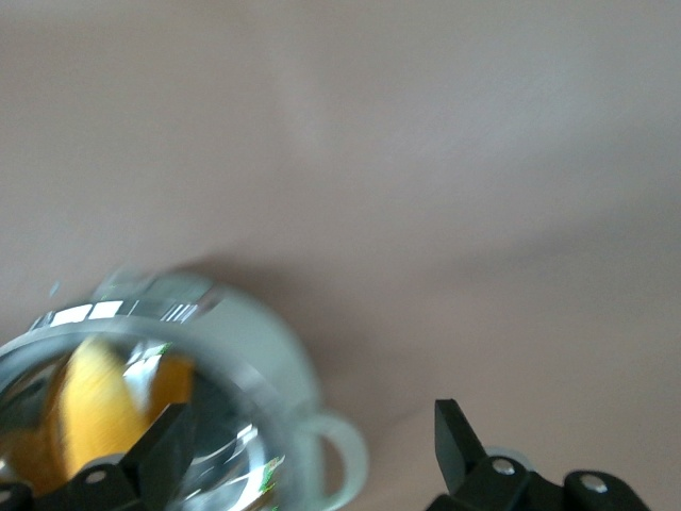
How far must I translate sideways so my jaws align with the pot at [267, 341]? (Unit: cm)
About 5.1 cm left, I think.

Would you say the corn at [89, 409] is less than 40 cm from the gripper's fingertips? (Y/N)
Y.

In the direction the gripper is pointing, how far off is the pot at [267, 341]? (Unit: cm)
Around 18.0 cm forward.

